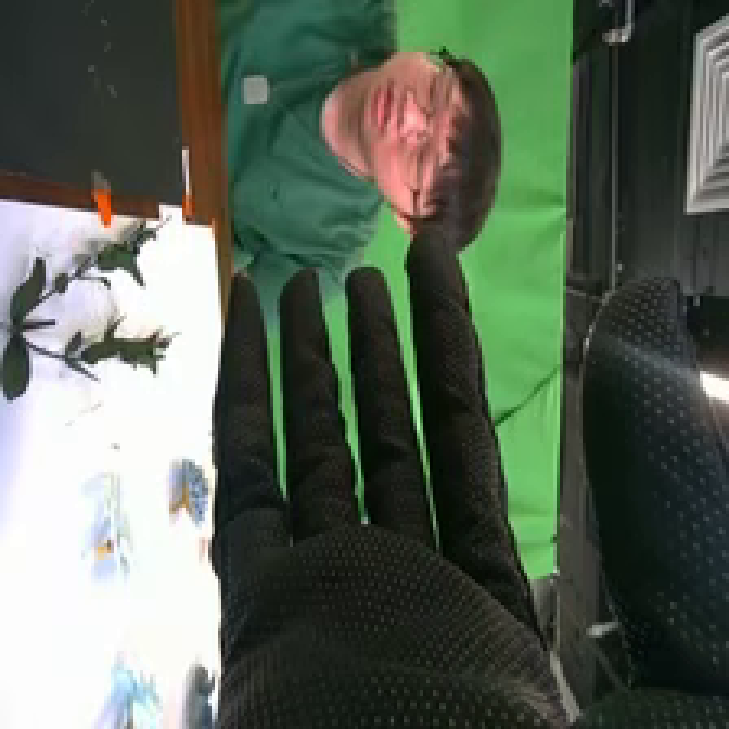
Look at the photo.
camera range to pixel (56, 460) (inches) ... 7.4
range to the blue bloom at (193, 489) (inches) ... 12.0
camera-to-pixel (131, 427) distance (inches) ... 9.9
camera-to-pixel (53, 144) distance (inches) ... 7.7
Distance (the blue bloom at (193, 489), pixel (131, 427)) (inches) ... 2.6
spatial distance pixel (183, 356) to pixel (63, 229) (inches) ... 5.4
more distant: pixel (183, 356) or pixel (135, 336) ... pixel (183, 356)
